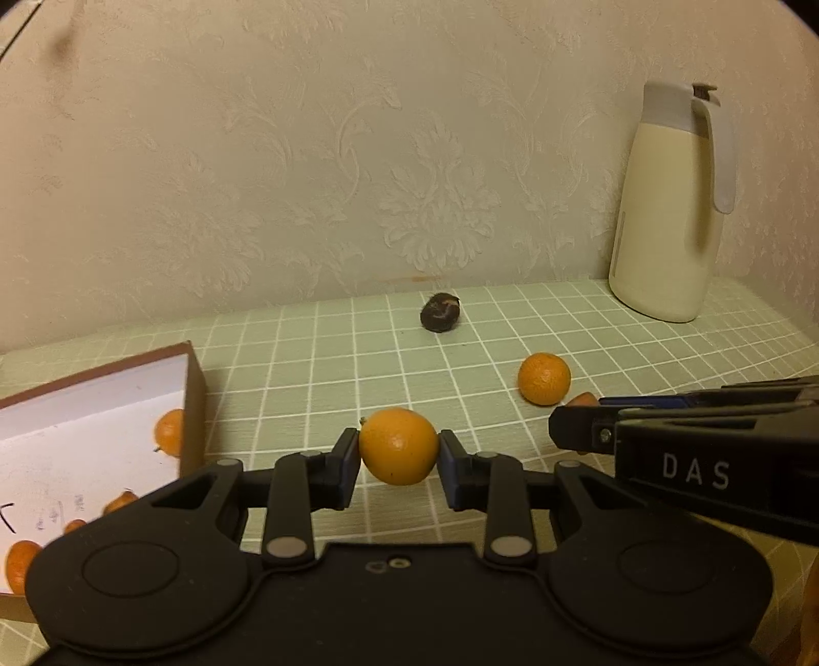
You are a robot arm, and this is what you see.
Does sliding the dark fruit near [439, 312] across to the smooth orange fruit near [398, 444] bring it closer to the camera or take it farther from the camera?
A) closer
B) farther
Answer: A
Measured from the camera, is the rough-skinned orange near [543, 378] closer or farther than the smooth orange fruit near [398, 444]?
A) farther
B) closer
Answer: A
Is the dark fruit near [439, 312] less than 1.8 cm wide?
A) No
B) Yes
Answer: A
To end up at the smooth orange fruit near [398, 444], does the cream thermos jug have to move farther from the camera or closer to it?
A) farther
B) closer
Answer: B
